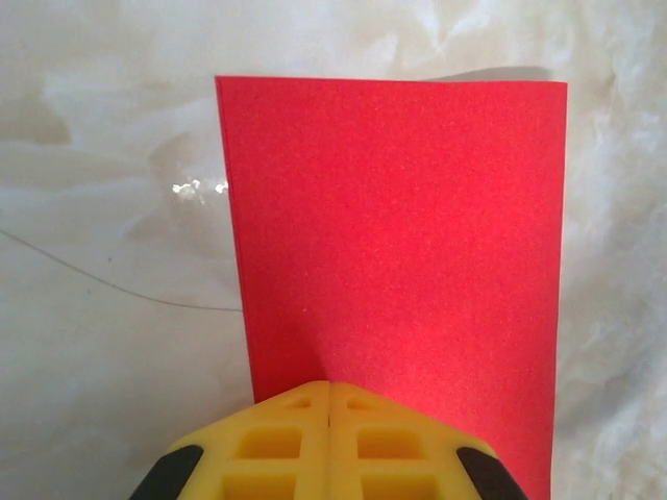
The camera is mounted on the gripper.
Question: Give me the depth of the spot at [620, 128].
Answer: 13.7 cm.

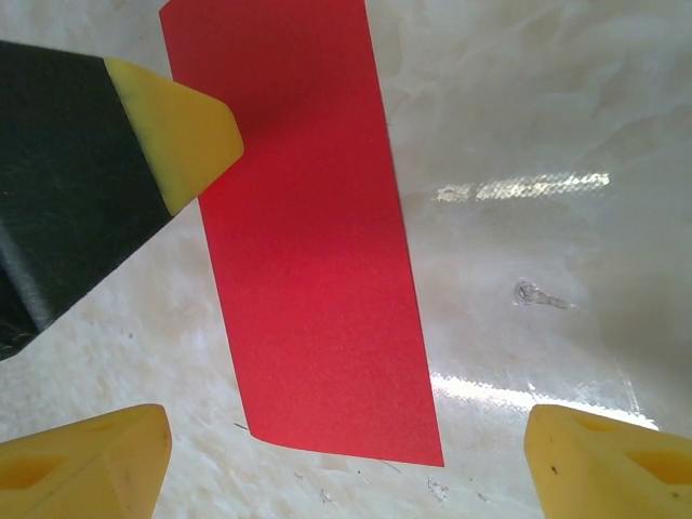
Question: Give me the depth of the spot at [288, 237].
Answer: 16.5 cm.

